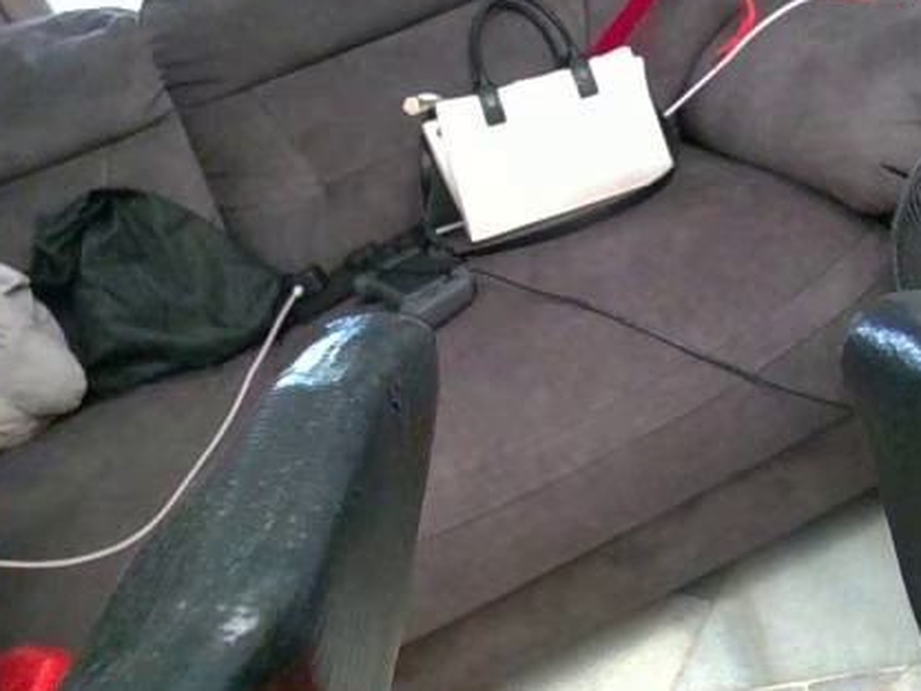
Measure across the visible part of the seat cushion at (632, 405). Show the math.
Actual size ≈ 32.9 cm
Edges: (547, 245), (683, 501)
Size in the image = √((683 - 547)² + (501 - 245)²) = 290 px
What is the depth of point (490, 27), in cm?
126.8
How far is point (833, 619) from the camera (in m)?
1.036
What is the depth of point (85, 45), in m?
1.244
